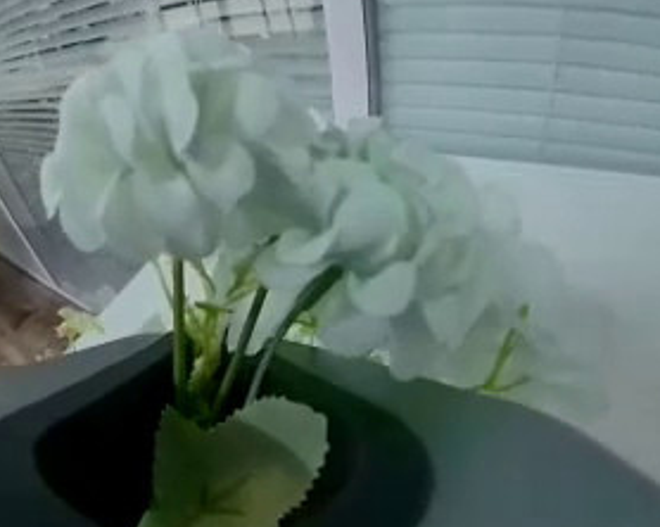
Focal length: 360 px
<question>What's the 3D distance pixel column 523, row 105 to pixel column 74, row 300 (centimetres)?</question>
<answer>It's about 144.4 cm.</answer>
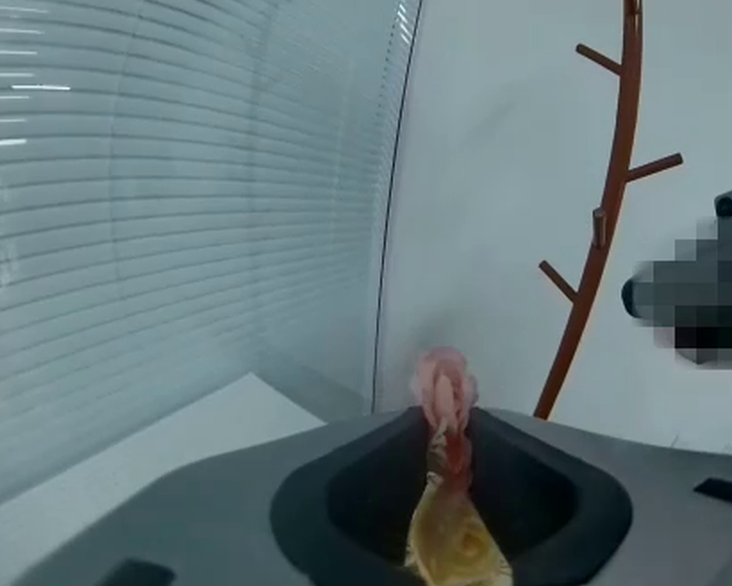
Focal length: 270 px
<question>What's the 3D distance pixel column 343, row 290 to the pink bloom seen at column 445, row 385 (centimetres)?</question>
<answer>It's about 53.8 cm.</answer>
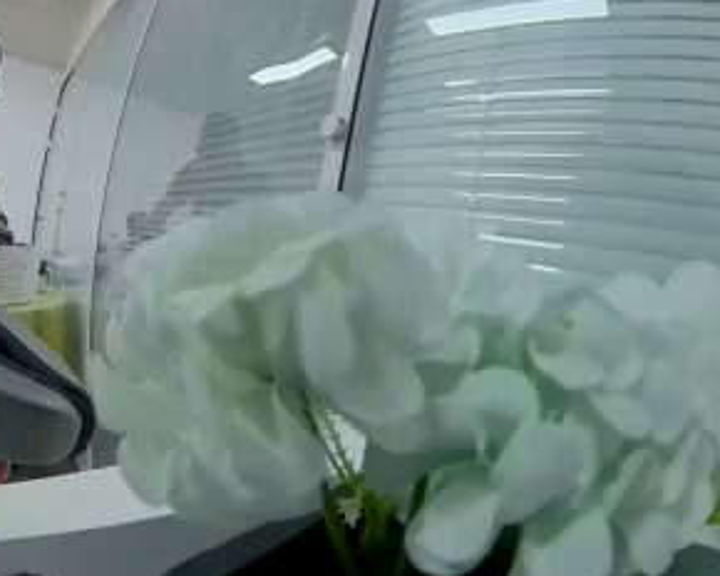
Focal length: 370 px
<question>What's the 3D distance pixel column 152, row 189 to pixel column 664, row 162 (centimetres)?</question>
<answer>It's about 100.0 cm.</answer>
